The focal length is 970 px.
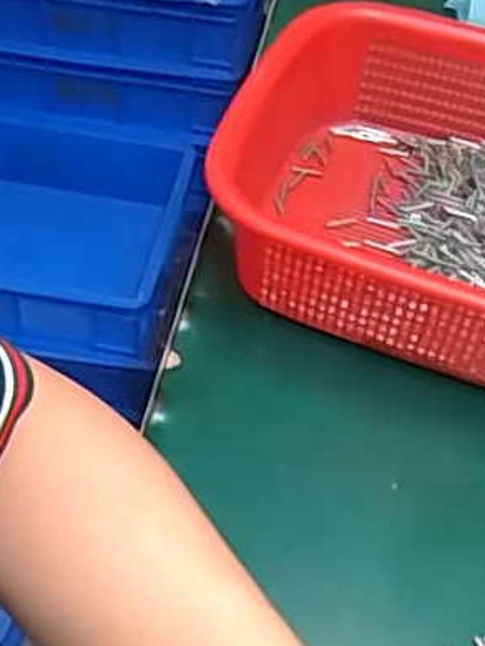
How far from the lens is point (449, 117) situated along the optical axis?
565 millimetres

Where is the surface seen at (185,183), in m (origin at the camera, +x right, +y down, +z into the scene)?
(-0.077, -0.187, 1.292)

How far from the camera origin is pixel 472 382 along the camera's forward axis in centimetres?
45.3

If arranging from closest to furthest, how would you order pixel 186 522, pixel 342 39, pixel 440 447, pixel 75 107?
pixel 186 522 < pixel 440 447 < pixel 342 39 < pixel 75 107

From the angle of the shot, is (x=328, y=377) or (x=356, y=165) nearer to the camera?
(x=328, y=377)

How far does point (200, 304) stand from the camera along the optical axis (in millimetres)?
472

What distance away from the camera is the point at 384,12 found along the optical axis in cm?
53.8

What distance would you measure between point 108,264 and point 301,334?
0.89 m

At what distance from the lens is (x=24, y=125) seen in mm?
1276

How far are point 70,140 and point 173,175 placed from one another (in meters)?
0.14

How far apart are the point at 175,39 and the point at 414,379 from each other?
2.678ft

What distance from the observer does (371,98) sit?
57.1 cm

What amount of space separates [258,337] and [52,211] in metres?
0.91

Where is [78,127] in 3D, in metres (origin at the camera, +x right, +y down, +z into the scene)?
(-0.216, -0.258, 1.268)

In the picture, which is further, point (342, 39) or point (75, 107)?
point (75, 107)

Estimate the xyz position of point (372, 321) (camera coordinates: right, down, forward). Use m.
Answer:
(0.060, -0.001, 0.445)

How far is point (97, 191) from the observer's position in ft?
4.32

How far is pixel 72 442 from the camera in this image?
0.35 m

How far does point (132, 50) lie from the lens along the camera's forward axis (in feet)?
3.89

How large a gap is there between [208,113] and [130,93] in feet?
0.34

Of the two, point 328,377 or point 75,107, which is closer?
point 328,377

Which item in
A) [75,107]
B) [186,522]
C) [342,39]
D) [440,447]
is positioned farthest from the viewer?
[75,107]

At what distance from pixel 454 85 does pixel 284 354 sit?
20.3cm
